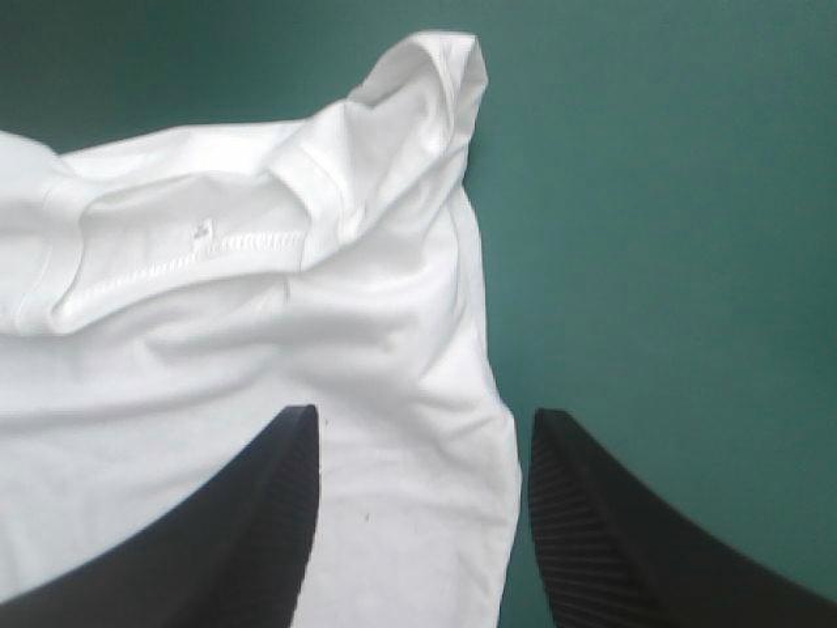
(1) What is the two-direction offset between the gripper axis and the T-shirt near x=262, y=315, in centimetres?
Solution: To line the gripper up with the T-shirt near x=262, y=315 in its own frame, it should move 8.1 cm to the left and 5.8 cm down.
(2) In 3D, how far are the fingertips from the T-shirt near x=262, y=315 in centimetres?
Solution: The fingertips are 22.1 cm from the T-shirt near x=262, y=315.
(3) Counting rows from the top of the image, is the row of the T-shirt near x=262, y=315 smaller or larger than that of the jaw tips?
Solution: The row number is smaller for the T-shirt near x=262, y=315.
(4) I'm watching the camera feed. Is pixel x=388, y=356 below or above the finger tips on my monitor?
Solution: Pixel x=388, y=356 appears above the finger tips in the image.
